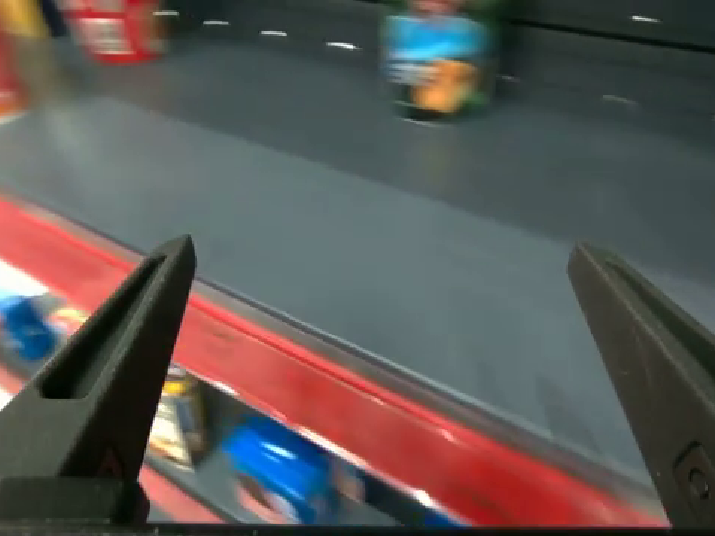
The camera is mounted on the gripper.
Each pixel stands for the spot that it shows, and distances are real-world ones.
Measured point to point, the spot at pixel (15,490) and the spot at pixel (297,164) are 24.6 cm apart.
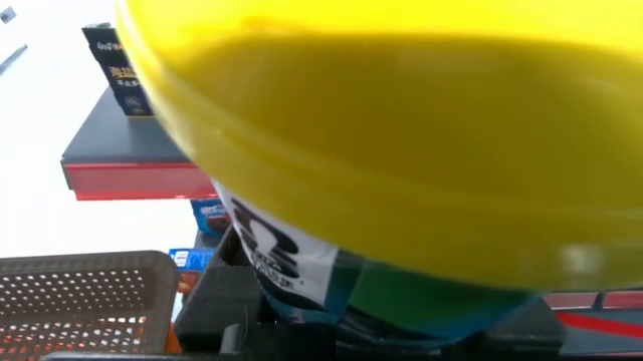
Measured point to point, the spot at pixel (165,272) and the spot at pixel (183,172) are 10.3 cm apart.
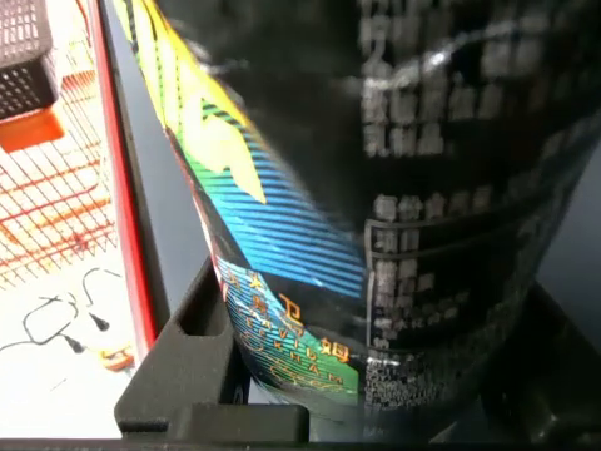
Measured point to point, the spot at pixel (142,231) and the spot at pixel (16,99) are 43.6 cm apart.
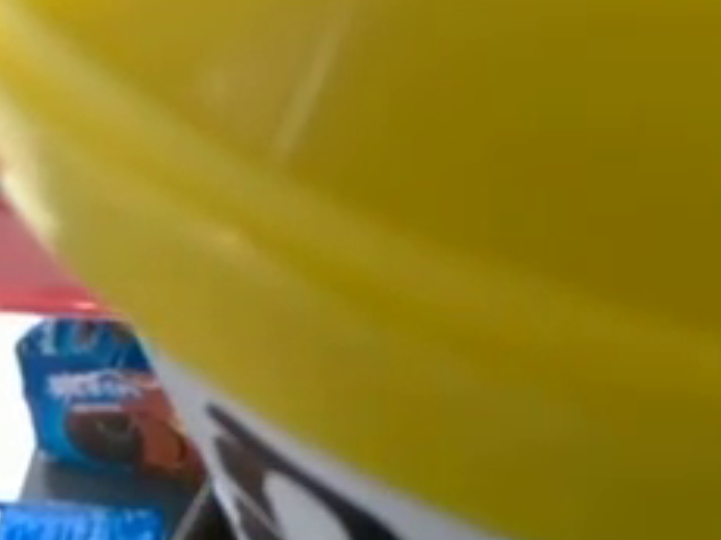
Measured point to point, the spot at pixel (85,460) and the spot at pixel (95,379) are 6.7 cm apart.
